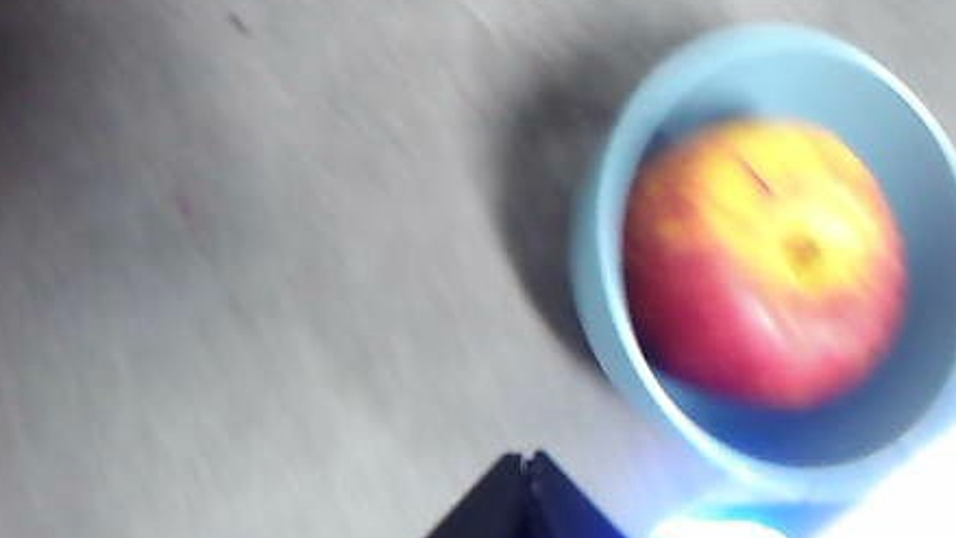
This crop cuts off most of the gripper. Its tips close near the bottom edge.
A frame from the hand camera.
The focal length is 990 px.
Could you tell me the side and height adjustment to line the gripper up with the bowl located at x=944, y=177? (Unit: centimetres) right 11.9 cm, up 0.0 cm
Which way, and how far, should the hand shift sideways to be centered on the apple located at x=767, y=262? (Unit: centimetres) right 5.8 cm
